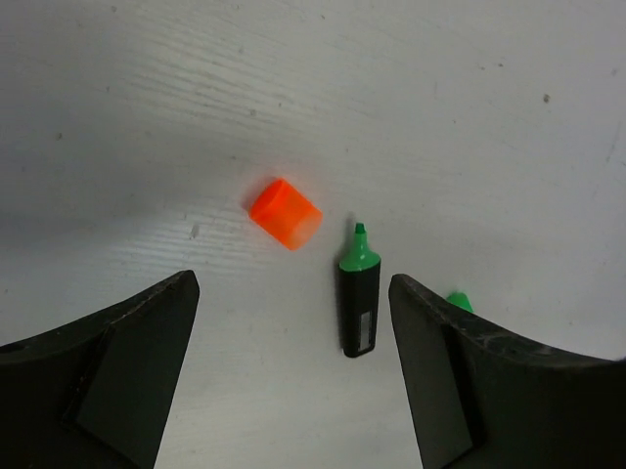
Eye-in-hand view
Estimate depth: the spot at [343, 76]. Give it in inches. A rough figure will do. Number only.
8
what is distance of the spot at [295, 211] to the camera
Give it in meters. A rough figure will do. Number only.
0.20
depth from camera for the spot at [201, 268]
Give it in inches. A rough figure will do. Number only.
8
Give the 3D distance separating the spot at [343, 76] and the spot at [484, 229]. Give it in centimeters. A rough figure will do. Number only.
17
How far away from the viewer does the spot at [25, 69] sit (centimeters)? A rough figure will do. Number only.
14
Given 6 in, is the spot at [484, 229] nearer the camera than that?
No
